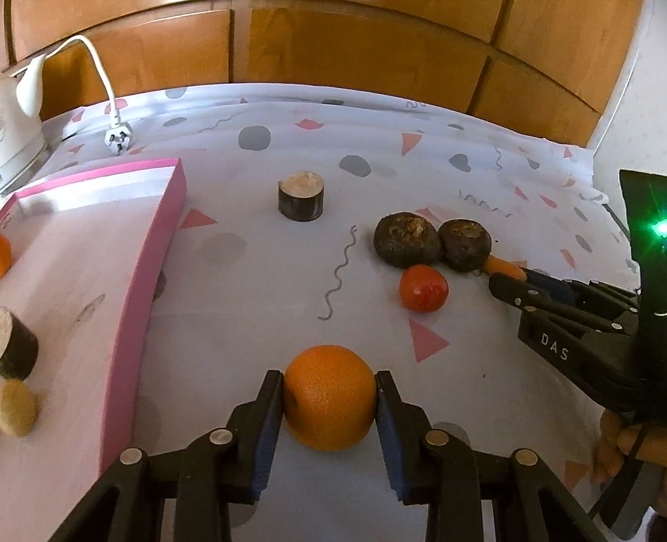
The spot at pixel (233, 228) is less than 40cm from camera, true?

yes

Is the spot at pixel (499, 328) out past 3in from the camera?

yes

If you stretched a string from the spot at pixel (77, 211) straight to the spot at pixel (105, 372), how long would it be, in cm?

15.6cm

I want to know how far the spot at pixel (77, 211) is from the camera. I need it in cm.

18.1cm

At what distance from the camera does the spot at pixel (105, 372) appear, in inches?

4.4in

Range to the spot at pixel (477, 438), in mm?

124mm

